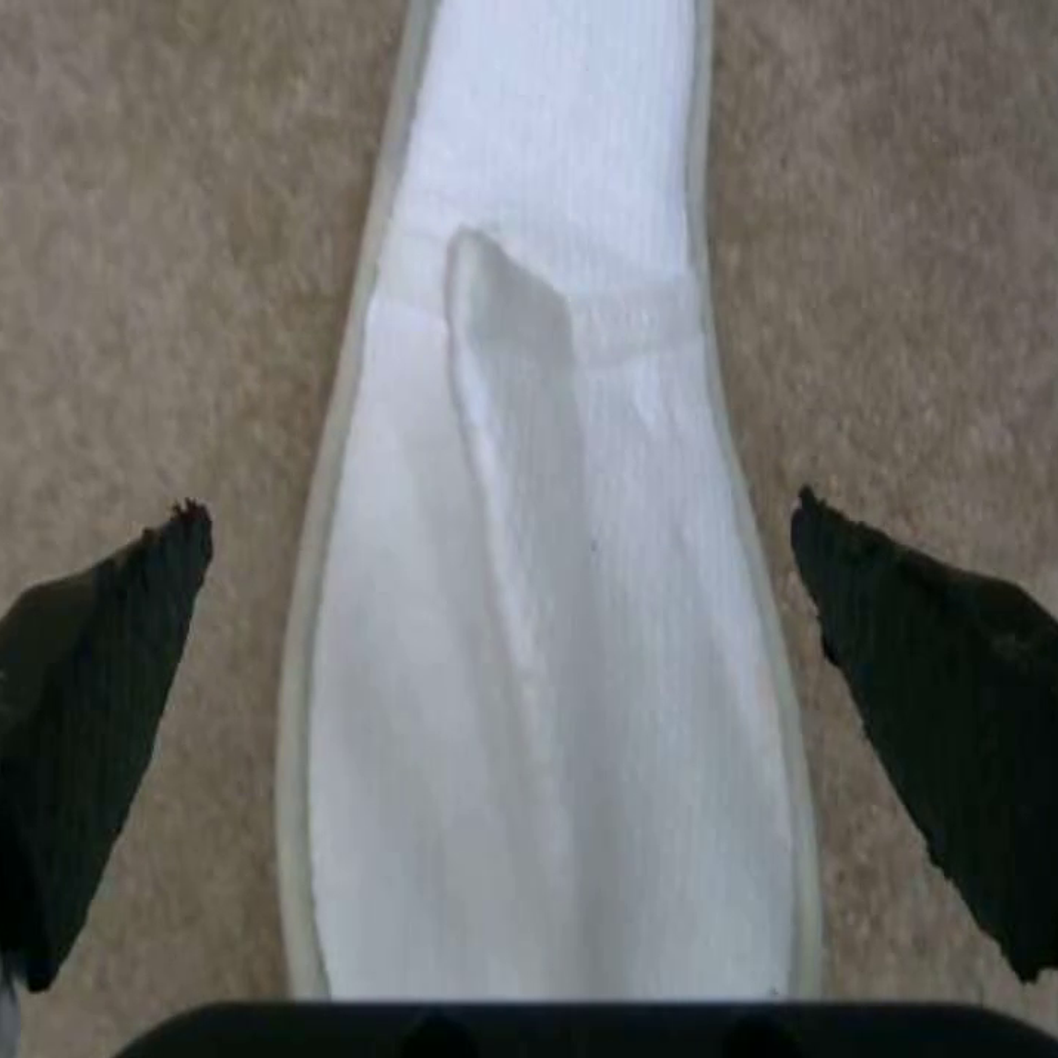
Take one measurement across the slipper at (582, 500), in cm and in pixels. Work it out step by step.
Physical size ≈ 10.0 cm
Endpoints: (314, 500), (747, 500)
Size in pixels = 747 - 314 = 433 px
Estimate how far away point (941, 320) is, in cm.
20.5
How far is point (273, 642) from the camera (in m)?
0.167
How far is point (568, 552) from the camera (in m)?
0.139
